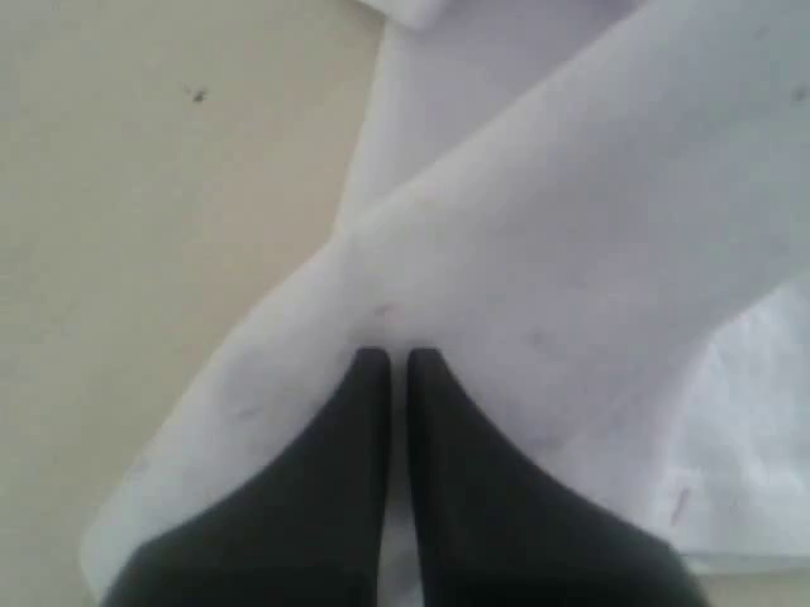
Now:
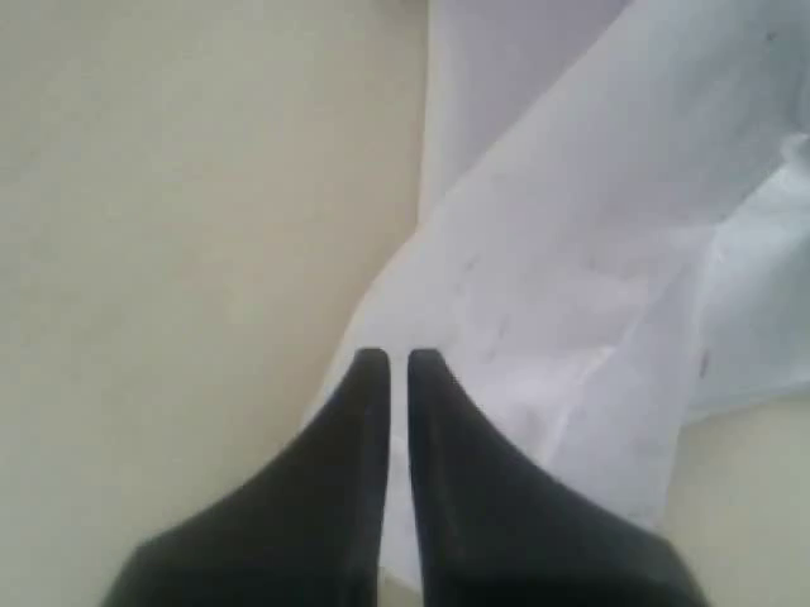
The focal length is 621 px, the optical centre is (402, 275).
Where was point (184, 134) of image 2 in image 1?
[243, 250]
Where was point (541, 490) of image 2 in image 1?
on the gripper
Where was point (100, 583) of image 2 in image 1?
out of view
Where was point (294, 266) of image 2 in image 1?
hidden
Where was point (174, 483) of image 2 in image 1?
out of view
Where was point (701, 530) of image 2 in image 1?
out of view
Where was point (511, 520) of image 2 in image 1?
on the gripper
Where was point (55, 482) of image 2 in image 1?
out of view
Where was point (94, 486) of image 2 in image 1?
out of view
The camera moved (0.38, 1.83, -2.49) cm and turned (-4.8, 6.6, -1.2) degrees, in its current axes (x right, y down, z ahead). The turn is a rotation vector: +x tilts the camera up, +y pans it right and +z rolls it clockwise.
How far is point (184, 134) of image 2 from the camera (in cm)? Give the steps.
Same point in image 1: (243, 250)
Lens distortion: small
Without the rotation = (243, 250) rotated by (4.8, -6.6, 1.2) degrees = (164, 191)
Disparity in y = 191 − 134 = 57 px
Pixels from centre = 191 − 275 = -84 px
Depth = (focal length × move down − pixels from centre × move ahead) / disparity = (621 × 1.83 − (-84) × (-2.49)) / 57 = (1136.43 − 209.16) / 57 = 927.27 / 57 = 16.3 cm
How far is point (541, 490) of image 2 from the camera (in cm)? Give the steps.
Same point in image 1: it moves with the camera, so can't triangulate
Depth by eye ≈ 7.6 cm
